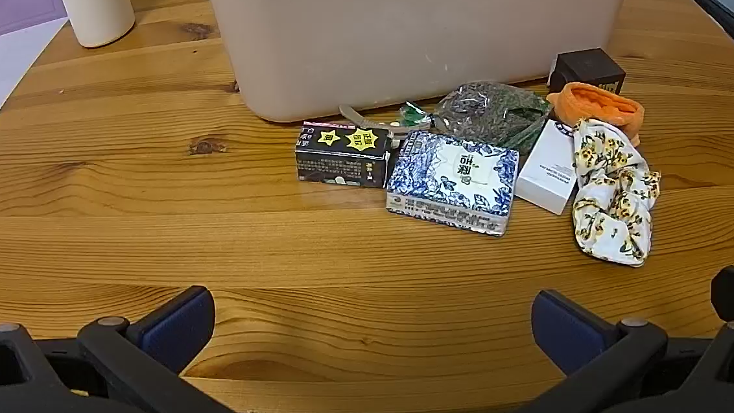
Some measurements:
To centre the dark brown box at <589, 72> by extending the frame, which side should I extend, left or right?
Answer:
right
After a left-right mirror of this image, would the white box at <548, 168> sit in the left or right half?
Answer:
left
With the camera turning rightward, would whatever is at the centre of the current view leave the shot later or earlier than the dark brown box at <589, 72>?
Answer:
earlier
To keep the part of the orange cloth at <602, 104> in the shot while discarding one half, right or left, which half goes?
Answer:
left
If the left and right halves of the photo were swapped, would the floral scrunchie end up in the left half?
Answer:
yes
Placing a thin print of this photo face up on a lightbox and looking down, which side would the floral scrunchie appear on: right or left?
Answer:
right
